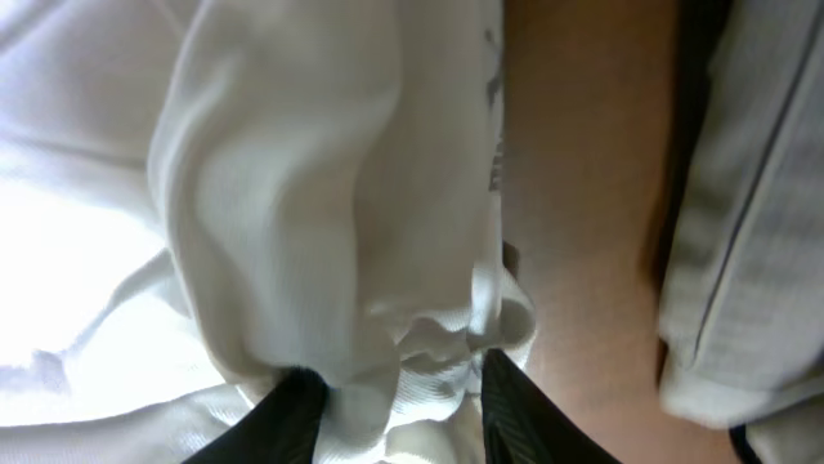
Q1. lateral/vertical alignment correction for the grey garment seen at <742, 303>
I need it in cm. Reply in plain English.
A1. 6.5 cm right and 2.5 cm up should do it.

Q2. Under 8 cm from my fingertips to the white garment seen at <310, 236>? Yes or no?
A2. Yes.

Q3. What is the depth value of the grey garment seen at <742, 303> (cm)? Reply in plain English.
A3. Maybe 8.0 cm.

